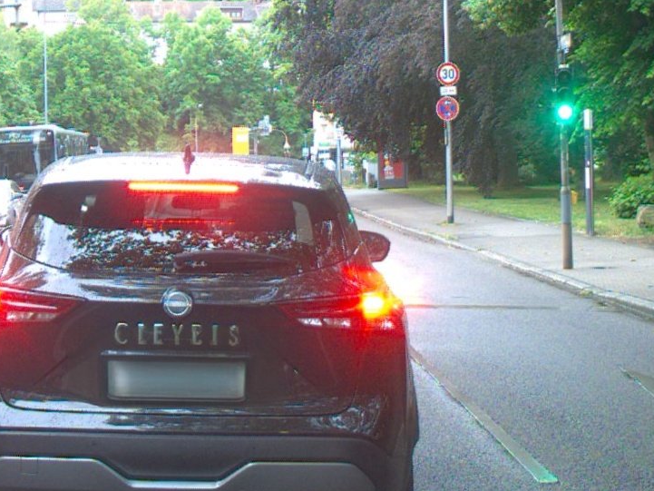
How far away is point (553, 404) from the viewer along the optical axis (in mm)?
10191

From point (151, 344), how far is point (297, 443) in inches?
23.8

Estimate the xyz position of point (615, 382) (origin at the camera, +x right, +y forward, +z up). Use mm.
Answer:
(2187, 11315, -989)

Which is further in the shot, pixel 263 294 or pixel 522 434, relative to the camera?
pixel 522 434

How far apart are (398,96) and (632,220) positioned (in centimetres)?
2543

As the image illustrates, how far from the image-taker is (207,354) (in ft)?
16.8

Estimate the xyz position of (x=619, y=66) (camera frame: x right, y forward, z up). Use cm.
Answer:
(703, 3547, 410)

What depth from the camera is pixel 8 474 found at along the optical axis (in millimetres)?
5003

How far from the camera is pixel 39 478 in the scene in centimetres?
500

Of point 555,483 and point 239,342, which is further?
point 555,483

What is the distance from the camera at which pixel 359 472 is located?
16.9 feet

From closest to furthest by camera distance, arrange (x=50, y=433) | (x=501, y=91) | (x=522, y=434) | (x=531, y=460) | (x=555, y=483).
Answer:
(x=50, y=433), (x=555, y=483), (x=531, y=460), (x=522, y=434), (x=501, y=91)

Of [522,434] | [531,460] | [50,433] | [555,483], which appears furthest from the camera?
[522,434]

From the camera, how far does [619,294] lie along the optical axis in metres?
19.0

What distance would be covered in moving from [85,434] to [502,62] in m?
50.7

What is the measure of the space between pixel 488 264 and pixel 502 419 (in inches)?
615

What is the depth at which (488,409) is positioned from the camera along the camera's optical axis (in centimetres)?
996

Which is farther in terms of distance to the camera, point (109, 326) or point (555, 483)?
point (555, 483)

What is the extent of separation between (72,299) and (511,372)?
23.4 feet

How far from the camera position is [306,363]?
5182 mm

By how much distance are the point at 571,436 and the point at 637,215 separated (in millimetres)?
26536

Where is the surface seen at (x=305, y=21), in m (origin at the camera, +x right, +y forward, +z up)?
(-0.98, 64.71, 9.47)

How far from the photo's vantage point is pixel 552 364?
12.4m
